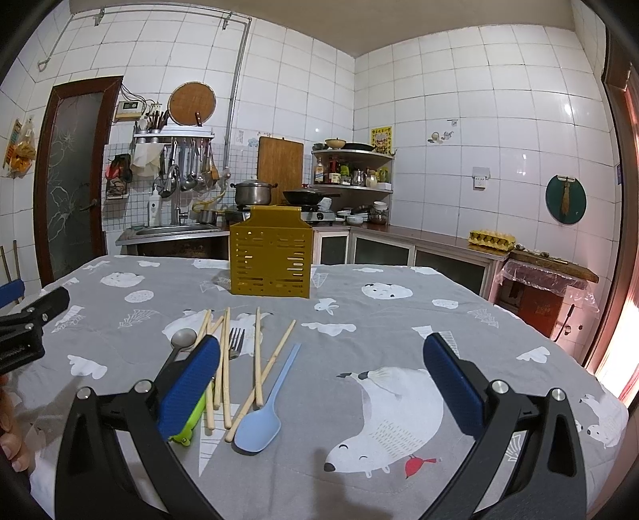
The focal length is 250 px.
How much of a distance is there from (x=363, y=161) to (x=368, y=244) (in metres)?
0.937

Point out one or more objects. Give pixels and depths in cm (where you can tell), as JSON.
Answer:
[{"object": "light blue spoon", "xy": [261, 424], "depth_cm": 17.2}, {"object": "yellow slotted utensil holder", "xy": [270, 260], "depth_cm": 44.3}, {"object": "sink counter", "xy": [175, 232]}, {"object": "metal fork", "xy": [236, 342], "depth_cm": 29.1}, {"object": "metal spoon", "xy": [183, 337], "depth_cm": 27.1}, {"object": "green handle", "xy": [191, 421]}]

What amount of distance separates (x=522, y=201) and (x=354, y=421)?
6.095ft

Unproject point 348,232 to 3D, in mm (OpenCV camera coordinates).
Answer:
(206, -222, 1819)

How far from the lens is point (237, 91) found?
1539mm

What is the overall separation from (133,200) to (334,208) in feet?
5.793

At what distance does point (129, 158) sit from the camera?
112.7cm

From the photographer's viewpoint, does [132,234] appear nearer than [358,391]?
No

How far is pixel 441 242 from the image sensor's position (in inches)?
52.29

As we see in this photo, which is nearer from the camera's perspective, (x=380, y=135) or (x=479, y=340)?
(x=479, y=340)

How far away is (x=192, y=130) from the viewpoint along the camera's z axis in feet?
4.548

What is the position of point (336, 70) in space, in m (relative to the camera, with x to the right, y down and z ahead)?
(0.178, -2.077, 2.065)

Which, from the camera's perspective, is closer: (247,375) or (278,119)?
(247,375)

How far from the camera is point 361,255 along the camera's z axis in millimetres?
1798

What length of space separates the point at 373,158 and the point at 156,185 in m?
1.817

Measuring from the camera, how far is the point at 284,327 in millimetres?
345

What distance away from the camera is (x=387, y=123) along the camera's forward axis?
2.052 meters

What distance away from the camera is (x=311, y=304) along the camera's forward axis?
16.96 inches
